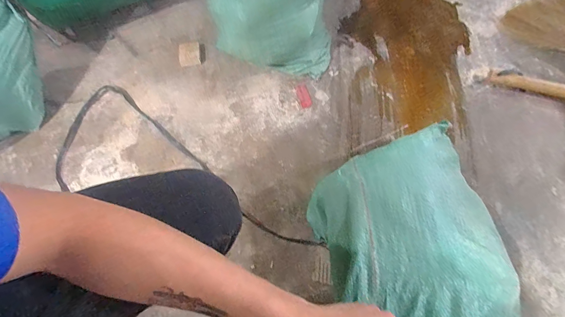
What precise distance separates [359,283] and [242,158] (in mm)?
401

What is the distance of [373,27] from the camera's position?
929mm

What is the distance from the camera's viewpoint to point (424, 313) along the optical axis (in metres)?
0.48

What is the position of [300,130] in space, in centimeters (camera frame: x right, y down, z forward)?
(4.6, -7.2, 78.6)

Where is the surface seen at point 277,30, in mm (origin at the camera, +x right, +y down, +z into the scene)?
(-11, -296, 716)

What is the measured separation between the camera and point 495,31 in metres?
0.90

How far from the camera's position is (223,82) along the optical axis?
34.20 inches

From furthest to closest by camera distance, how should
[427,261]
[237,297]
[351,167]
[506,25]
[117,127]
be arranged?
[506,25] → [117,127] → [351,167] → [427,261] → [237,297]

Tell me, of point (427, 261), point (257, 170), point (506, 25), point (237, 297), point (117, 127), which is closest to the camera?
point (237, 297)

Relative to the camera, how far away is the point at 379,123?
2.560 ft

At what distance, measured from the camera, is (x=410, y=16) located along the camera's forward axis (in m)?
0.95

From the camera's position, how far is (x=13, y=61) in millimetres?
747

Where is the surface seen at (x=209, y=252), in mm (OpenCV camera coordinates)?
(-74, 94, 311)

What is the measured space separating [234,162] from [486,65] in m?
0.73

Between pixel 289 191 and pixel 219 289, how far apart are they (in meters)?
0.44

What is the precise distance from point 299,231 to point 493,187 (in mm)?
451

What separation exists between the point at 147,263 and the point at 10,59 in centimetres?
78.1

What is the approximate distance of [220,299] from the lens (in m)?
0.29

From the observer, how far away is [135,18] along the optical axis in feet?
3.36

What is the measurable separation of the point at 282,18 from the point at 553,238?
29.41 inches

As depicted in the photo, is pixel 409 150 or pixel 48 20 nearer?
pixel 409 150

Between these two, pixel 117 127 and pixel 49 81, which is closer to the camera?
pixel 117 127
